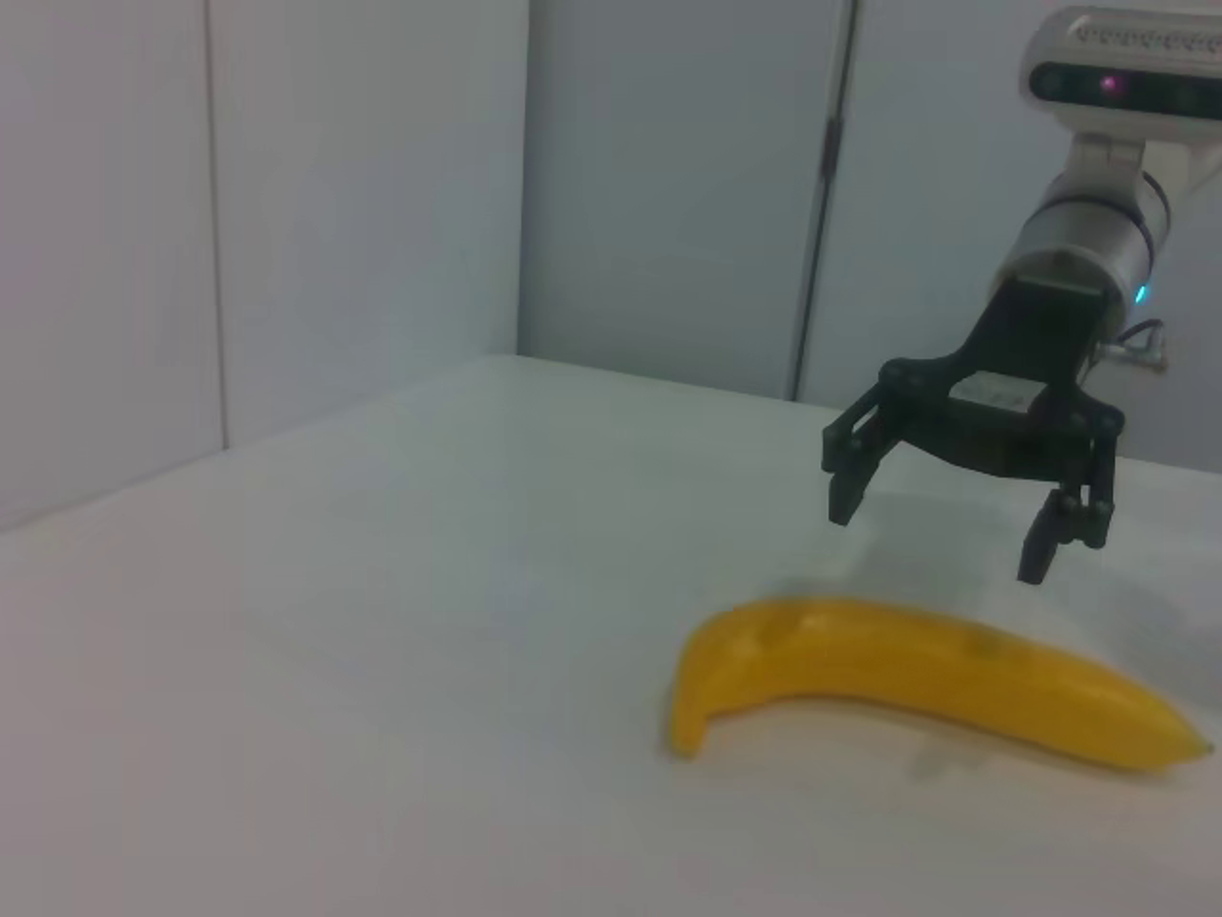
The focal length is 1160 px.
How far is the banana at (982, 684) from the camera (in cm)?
42.5
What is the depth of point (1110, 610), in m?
0.57
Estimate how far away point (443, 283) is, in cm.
87.5
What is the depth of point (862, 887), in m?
0.35
